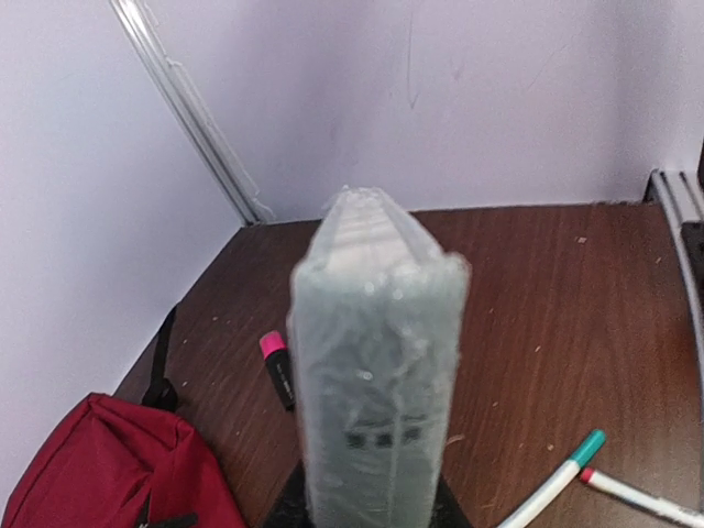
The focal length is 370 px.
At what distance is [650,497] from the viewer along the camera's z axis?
0.158 metres

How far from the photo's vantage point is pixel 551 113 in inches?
15.08

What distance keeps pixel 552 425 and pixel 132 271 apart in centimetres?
62.6

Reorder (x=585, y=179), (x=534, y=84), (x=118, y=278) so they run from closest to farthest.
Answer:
1. (x=534, y=84)
2. (x=585, y=179)
3. (x=118, y=278)

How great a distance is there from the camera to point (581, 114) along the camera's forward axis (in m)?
0.367

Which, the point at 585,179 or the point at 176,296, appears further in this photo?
the point at 176,296

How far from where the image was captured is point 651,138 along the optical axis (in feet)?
1.123

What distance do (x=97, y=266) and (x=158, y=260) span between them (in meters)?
0.119

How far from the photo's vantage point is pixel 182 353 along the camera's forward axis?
484mm

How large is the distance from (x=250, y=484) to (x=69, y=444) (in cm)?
28.0

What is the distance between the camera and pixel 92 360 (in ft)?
1.570

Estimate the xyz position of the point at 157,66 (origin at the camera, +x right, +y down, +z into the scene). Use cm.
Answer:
(-37.5, -38.4, 53.9)

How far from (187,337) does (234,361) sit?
0.441 feet

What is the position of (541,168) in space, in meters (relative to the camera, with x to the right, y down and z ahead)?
(0.238, -0.140, 0.436)

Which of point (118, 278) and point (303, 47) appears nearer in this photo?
point (303, 47)

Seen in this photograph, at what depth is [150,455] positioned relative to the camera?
31.5 centimetres

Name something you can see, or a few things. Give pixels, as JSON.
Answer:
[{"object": "wrapped packet", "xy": [380, 385]}]

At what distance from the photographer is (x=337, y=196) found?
0.631 m
